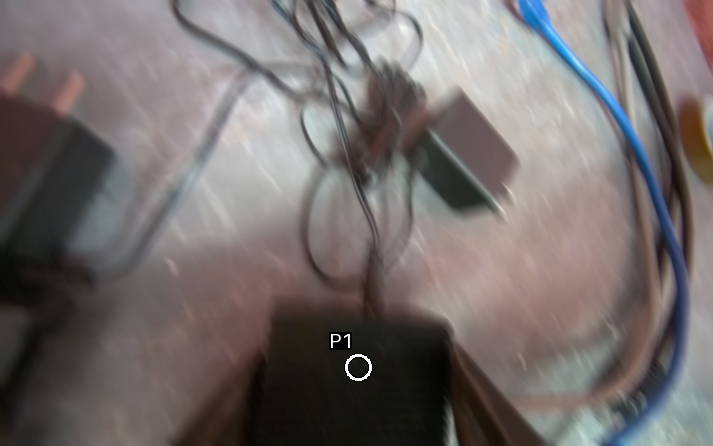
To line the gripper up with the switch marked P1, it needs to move 0.2 cm right.
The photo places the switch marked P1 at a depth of 7.9 cm.
